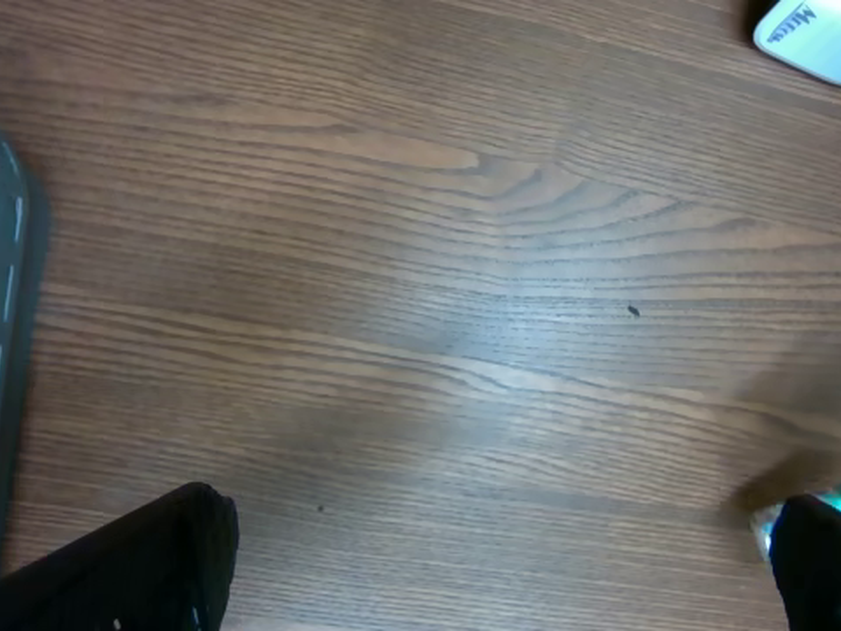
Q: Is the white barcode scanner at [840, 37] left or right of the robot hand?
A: Right.
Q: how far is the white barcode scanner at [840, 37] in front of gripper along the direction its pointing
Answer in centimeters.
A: ~31.3 cm.
